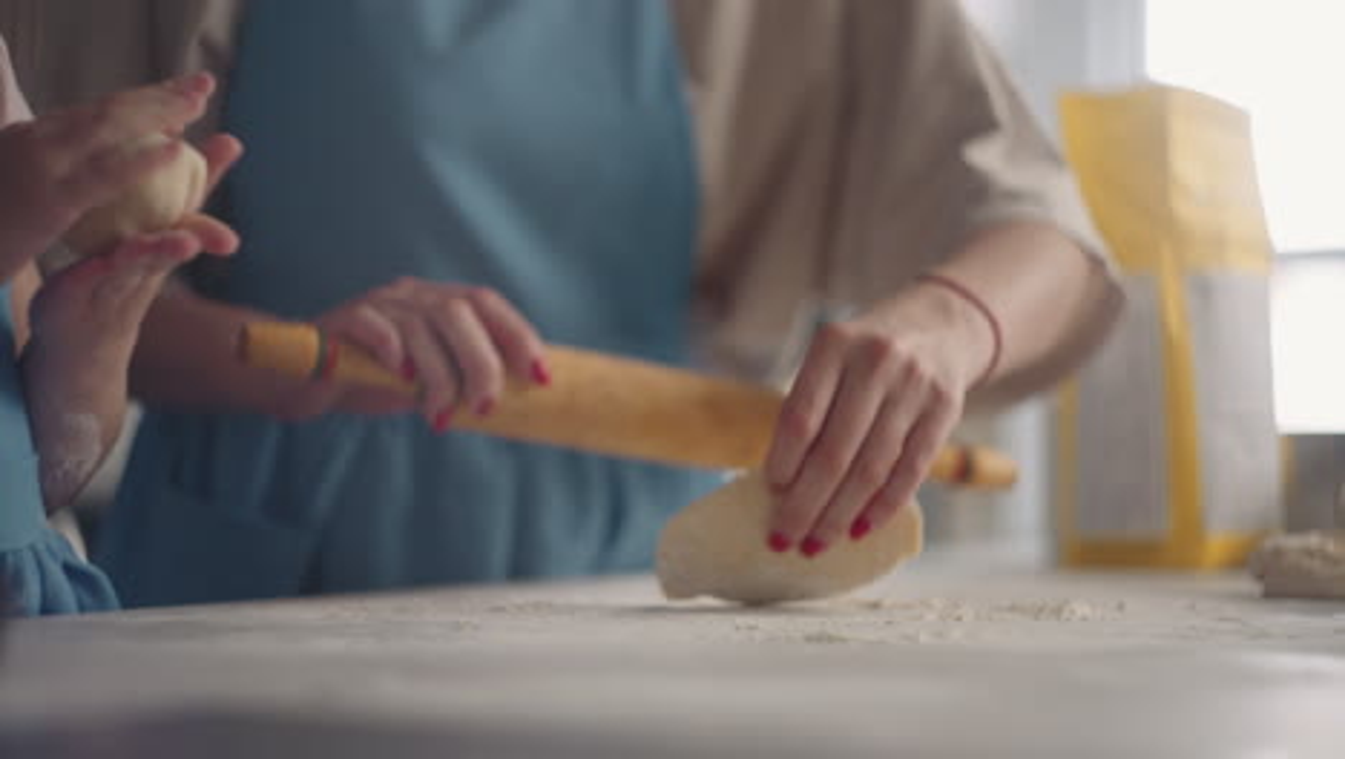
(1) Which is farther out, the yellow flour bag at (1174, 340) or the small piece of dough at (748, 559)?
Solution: The yellow flour bag
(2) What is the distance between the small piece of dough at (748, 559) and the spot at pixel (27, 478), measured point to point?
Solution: 32.4 centimetres
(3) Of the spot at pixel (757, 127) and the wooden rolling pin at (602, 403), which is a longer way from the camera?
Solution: The spot at pixel (757, 127)
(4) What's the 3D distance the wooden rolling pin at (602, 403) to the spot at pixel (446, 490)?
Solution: 13.6 centimetres
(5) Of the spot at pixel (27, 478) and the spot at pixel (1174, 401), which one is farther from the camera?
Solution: The spot at pixel (1174, 401)
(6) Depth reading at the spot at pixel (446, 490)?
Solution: 118.3 centimetres
